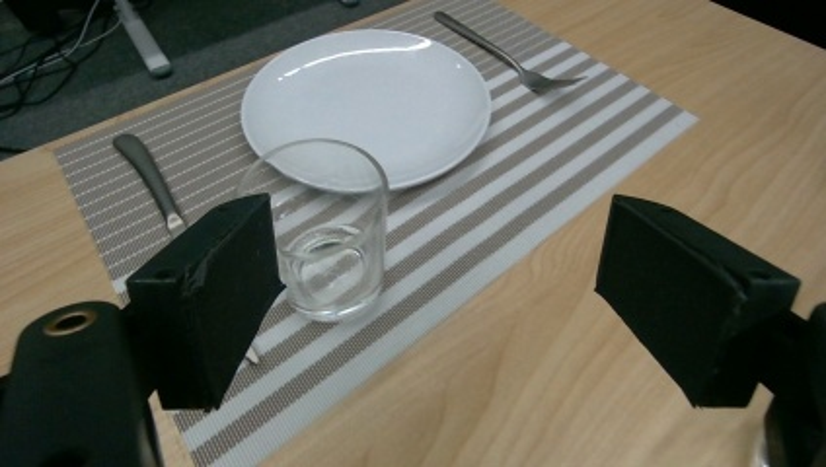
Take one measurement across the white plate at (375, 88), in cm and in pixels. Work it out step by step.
Actual size ≈ 20.2 cm
Edges: (257, 75), (484, 132)
Apparent size = √((484 - 257)² + (132 - 75)²) = 234 px
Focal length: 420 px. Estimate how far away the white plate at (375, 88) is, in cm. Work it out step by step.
Distance from the camera = focal length · actual size / apparent size = 420 · 20.2 / 234 = 36.3 cm
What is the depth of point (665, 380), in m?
0.238
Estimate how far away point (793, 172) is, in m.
0.332
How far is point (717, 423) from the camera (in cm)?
22.6
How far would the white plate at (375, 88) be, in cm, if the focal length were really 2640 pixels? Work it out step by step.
Distance from the camera = focal length · actual size / apparent size = 2640 · 20.2 / 234 = 227.9 cm
